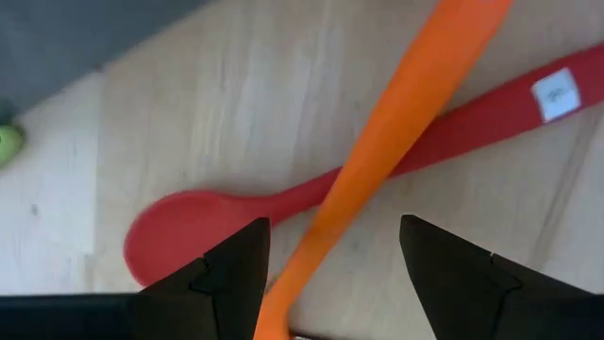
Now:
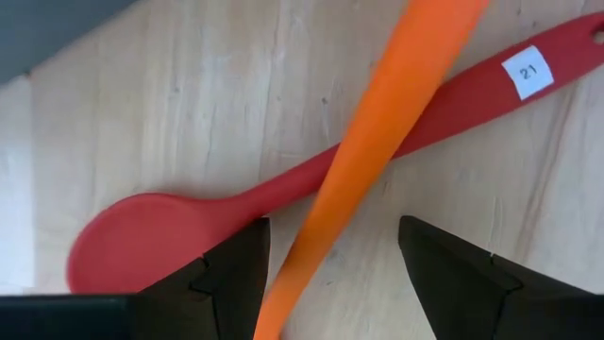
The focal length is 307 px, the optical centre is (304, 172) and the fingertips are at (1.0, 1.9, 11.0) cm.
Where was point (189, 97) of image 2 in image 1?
[233, 99]
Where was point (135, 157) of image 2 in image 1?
[184, 152]
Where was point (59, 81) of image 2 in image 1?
[126, 77]
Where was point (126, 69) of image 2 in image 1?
[183, 70]
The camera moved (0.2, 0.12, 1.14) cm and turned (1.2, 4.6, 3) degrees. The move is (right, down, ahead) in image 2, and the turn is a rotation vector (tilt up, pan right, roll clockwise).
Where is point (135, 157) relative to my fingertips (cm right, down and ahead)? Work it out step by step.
In image 1: (184, 152)
Lens distortion: small
With the camera's turn undone = (184, 152) rotated by (-1.2, -4.6, -3) degrees = (154, 165)
Shift in x = 154 − 135 = 19 px
Pixels from centre = 154 − 304 = -150 px
Depth = (focal length × move right − pixels from centre × move ahead) ÷ shift = (307 × 0.2 − (-150) × 1.14) ÷ 19 = (61.4 − (-171)) ÷ 19 = 232.4 ÷ 19 = 12.2 cm
Right of the camera = (x − centre x) × depth ÷ focal length = (135 − 304) × 12.2 ÷ 307 = -6.7 cm
Down from the camera = (y − centre y) × depth ÷ focal length = (157 − 172) × 12.2 ÷ 307 = -0.6 cm
From the fingertips = (right, down, depth) − fingertips = (-6.7, -0.6, 12.2) − (1.0, 1.9, 11.0) = (-7.7, -2.5, 1.2) cm
If I closed now, would that point be between the fingertips? no
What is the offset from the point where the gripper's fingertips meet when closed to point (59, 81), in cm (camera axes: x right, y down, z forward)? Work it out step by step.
In image 1: (126, 77)
Lens distortion: small
With the camera's turn undone = (126, 77) rotated by (-1.2, -4.6, -3) degrees = (88, 90)
Shift in x = 88 − 59 = 29 px
Pixels from centre = 88 − 304 = -216 px
Depth = (focal length × move right − pixels from centre × move ahead) ÷ shift = (307 × 0.2 − (-216) × 1.14) ÷ 29 = (61.4 − (-246.24)) ÷ 29 = 307.64 ÷ 29 = 10.6 cm
Right of the camera ≈ -8.6 cm
Down from the camera ≈ -3.2 cm
From the fingertips = (right, down, depth) − fingertips = (-8.6, -3.2, 10.6) − (1.0, 1.9, 11.0) = (-9.6, -5.1, -0.4) cm
If I closed now, would that point be between the fingertips? no
